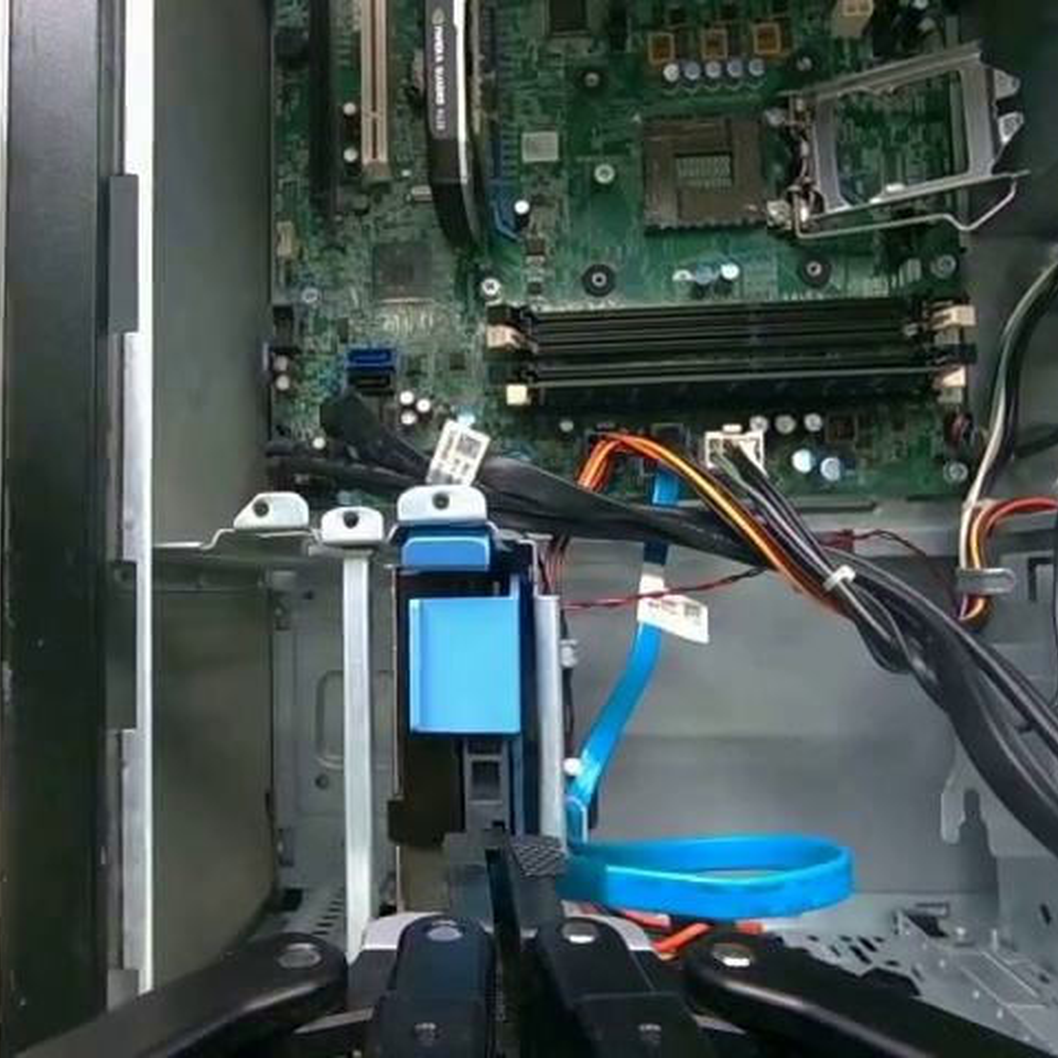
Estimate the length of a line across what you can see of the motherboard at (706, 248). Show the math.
Real size ≈ 24.2 cm
Opposite edges: (274, 241), (961, 253)
Size in pixels = sqrt((961 - 274)^2 + (253 - 241)^2) = 687 px
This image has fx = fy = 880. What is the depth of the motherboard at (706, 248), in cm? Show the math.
Distance from the camera = focal length * real size / size in pixels = 880 * 24.2 / 687 = 31.0 cm
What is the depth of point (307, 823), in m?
0.33
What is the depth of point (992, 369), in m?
0.30
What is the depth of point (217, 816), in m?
0.26
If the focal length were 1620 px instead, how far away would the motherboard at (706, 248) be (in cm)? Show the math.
Distance from the camera = focal length * real size / size in pixels = 1620 * 24.2 / 687 = 57.1 cm
